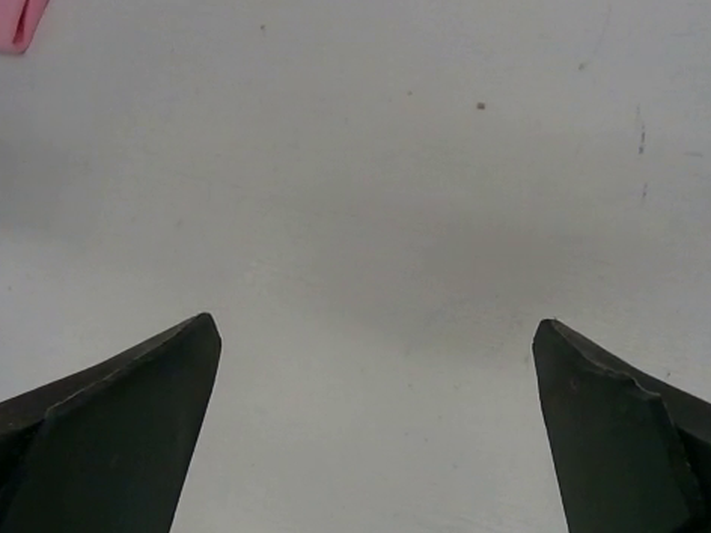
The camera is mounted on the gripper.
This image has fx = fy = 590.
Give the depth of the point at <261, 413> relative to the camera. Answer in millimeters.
416
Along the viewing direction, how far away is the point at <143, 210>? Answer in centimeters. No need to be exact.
50
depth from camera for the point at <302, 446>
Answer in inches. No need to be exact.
16
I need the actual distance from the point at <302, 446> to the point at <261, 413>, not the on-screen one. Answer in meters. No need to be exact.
0.04
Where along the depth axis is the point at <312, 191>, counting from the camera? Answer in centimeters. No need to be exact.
44
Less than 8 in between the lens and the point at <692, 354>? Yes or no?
no
